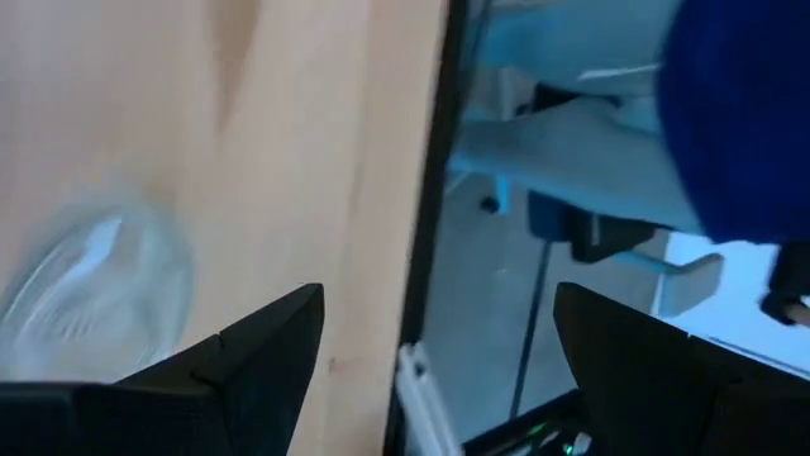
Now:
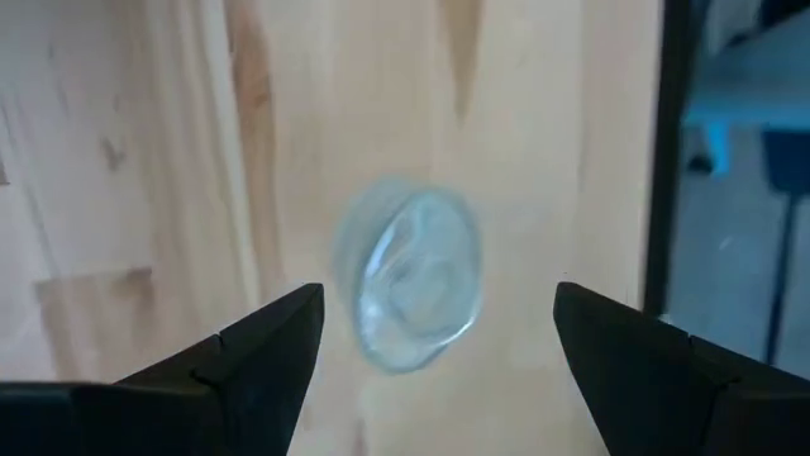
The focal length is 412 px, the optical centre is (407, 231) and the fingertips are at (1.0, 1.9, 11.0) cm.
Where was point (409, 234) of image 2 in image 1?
[87, 255]
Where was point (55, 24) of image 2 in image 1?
out of view
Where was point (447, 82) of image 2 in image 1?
[209, 85]
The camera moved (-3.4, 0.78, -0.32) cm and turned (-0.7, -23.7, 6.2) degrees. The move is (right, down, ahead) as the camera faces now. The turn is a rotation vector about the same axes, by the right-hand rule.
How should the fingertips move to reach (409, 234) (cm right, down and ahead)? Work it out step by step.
Same point in image 1: (87, 255)
Lens distortion: small
Without the rotation = (87, 255) rotated by (0.7, 23.7, -6.2) degrees = (306, 266)
Disparity in x = 306 - 409 = -103 px
Pixels from centre = 306 - 407 = -101 px
Depth = (focal length * move right - pixels from centre * move ahead) / disparity = (412 * (-3.4) - (-101) * (-0.32)) / (-103) = (-1400.8 - 32.32) / (-103) = -1433.12 / (-103) = 13.9 cm
Right of the camera = (x - centre x) * depth / focal length = (409 - 407) * 13.9 / 412 = 0.1 cm
Down from the camera = (y - centre y) * depth / focal length = (234 - 231) * 13.9 / 412 = 0.1 cm
From the fingertips = (right, down, depth) - fingertips = (0.1, 0.1, 13.9) - (1.0, 1.9, 11.0) = (-0.9, -1.8, 2.9) cm
Between the fingers? no
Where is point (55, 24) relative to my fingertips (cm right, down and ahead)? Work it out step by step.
Same point in image 1: out of view, so can't triangulate
Depth ~ 15.6 cm
Right of the camera ~ -13.5 cm
Down from the camera ~ -7.9 cm
From the fingertips = (right, down, depth) - fingertips = (-13.5, -7.9, 15.6) - (1.0, 1.9, 11.0) = (-14.5, -9.8, 4.6) cm
Between the fingers? no
